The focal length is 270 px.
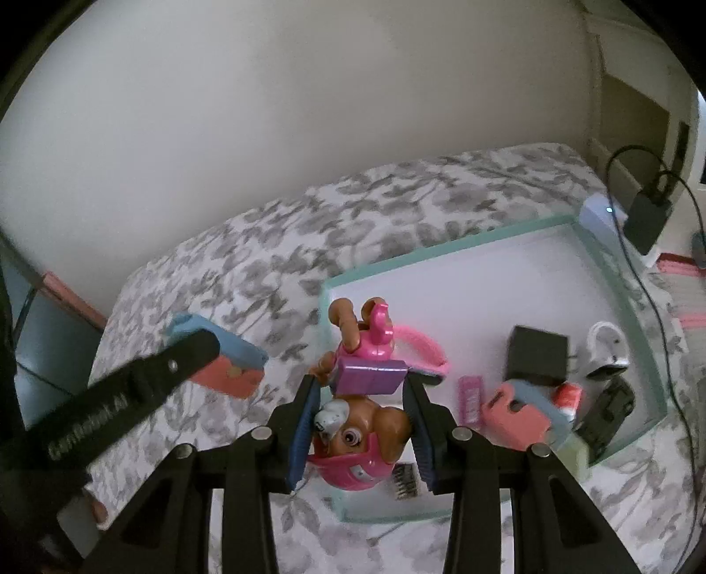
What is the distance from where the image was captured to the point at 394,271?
0.283 m

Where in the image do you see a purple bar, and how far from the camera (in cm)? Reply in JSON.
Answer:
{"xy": [470, 398], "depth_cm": 19.6}

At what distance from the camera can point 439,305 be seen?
0.848 ft

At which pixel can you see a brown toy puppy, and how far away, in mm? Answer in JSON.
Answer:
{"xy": [358, 424], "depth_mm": 97}

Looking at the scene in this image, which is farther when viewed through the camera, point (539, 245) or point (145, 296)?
point (145, 296)

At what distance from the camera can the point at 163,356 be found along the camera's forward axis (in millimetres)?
90

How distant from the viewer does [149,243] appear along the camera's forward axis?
62.5 cm

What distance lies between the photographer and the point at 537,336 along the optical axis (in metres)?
0.182

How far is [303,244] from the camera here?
385 millimetres

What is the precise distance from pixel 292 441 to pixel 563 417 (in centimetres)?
18.0

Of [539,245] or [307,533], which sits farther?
[539,245]

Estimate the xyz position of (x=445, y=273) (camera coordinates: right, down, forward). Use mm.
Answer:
(91, -39, 272)

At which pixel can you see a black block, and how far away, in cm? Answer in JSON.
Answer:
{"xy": [536, 358], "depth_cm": 17.5}

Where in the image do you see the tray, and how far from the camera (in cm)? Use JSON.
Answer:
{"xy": [441, 247], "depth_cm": 26.3}

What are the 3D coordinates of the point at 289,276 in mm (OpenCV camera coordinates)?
(-93, -47, 360)

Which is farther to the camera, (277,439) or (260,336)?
(260,336)

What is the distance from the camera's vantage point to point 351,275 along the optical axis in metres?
0.285

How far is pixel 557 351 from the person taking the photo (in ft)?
0.560

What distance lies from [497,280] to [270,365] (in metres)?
0.265

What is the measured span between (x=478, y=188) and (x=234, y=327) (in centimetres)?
39.2

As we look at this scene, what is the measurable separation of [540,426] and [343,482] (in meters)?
0.144

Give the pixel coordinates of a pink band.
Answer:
(424,349)
